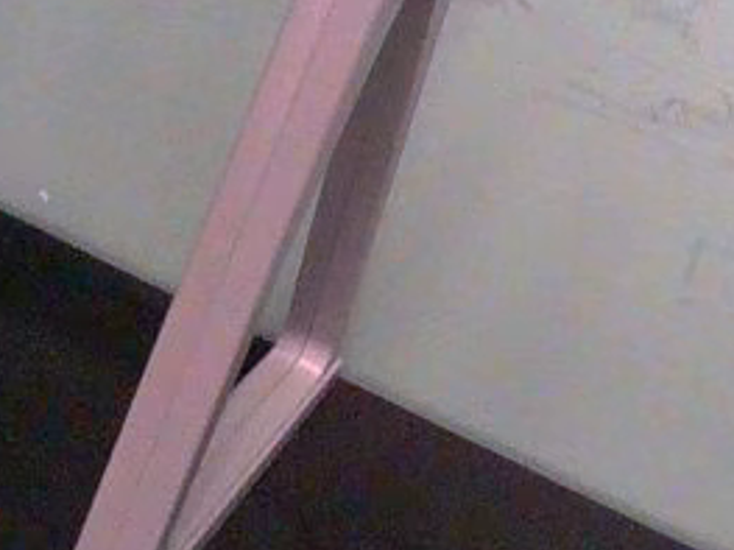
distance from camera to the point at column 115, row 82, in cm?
It's 44.5 centimeters away.

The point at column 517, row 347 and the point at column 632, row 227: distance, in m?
Somewhere around 0.066 meters.

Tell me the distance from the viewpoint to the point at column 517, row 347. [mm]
It's roughly 428 millimeters from the lens.

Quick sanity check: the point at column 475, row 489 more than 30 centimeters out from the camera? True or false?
true

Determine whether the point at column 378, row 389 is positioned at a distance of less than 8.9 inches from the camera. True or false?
false

